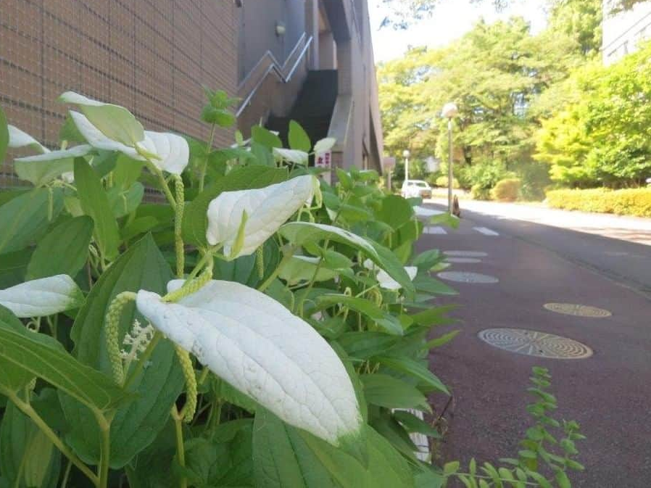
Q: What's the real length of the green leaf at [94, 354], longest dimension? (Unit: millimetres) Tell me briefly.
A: Somewhere around 123 mm.
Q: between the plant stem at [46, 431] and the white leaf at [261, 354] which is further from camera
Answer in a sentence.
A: My answer is the plant stem.
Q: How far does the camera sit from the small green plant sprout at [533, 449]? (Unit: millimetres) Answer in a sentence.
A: The camera is 816 mm from the small green plant sprout at [533, 449].
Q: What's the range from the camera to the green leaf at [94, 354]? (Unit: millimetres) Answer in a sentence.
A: It's about 385 mm away.
